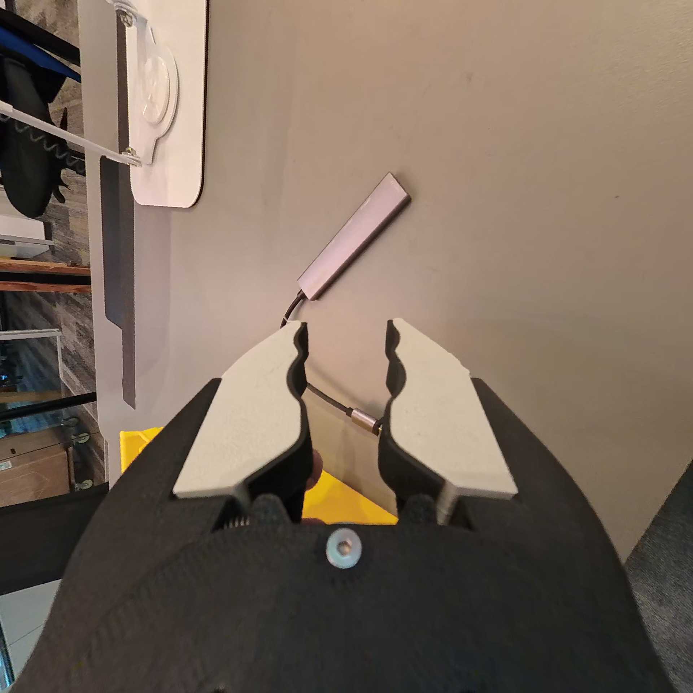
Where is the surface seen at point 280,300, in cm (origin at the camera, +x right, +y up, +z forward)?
(-6.0, 4.2, 26.5)

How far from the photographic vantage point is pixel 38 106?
42.84 inches

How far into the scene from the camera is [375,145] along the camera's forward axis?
195mm

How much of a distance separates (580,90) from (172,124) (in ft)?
1.219

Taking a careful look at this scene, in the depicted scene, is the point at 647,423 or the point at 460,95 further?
the point at 460,95

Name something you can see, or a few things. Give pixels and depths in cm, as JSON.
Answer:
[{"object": "slim grey USB hub", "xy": [356, 236], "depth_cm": 20.6}, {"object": "grey table", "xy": [487, 150], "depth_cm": 15.9}]

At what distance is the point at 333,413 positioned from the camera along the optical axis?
246 mm

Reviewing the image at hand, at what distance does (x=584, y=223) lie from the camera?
14.1cm

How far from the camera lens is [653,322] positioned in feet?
0.432

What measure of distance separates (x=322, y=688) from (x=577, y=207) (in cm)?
19.1

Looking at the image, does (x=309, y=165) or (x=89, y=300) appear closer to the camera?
(x=309, y=165)

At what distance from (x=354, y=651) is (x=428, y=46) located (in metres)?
0.256

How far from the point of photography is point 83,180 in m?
2.302

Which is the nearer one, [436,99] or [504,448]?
[504,448]

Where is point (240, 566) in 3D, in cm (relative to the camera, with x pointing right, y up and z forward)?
(-1.7, -3.5, 4.7)

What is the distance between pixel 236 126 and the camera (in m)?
0.268

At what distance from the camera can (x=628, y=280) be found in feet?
0.442

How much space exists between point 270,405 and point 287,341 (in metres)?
0.032
